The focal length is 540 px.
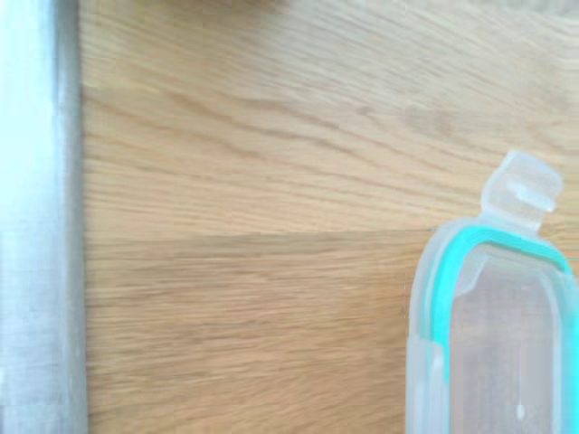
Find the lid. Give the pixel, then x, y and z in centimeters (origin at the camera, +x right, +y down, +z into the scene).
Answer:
(492, 334), at (8.2, 4.8, 22.9)

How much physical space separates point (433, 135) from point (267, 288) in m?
0.098

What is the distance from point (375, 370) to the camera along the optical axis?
8.19 inches

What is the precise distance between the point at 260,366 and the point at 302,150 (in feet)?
0.266

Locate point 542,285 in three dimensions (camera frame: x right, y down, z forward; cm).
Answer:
(10.8, 2.9, 24.1)

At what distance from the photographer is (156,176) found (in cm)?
18.4

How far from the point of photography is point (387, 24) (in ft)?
0.746

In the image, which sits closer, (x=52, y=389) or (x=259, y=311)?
(x=52, y=389)

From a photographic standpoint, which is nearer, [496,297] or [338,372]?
[338,372]

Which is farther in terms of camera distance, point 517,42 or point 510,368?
point 517,42

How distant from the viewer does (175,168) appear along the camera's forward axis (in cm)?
18.7

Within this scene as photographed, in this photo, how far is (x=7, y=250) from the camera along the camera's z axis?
16.1cm

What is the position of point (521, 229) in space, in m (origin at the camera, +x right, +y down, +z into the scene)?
(0.100, 0.004, 0.242)

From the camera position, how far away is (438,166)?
9.05 inches

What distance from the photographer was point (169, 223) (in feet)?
0.604

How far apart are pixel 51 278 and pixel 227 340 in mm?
60

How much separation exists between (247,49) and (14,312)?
11.8cm

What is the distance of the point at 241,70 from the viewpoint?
0.654ft
